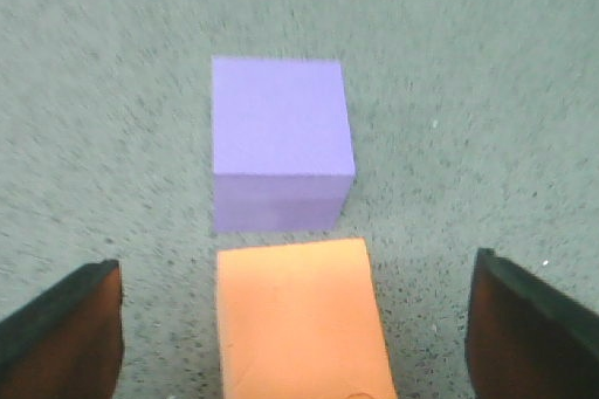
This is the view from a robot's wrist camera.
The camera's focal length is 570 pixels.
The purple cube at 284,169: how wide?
about 59 millimetres
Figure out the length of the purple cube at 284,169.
about 83 millimetres
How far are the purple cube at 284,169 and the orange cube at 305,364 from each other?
about 78 millimetres
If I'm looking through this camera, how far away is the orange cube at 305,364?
about 202 millimetres
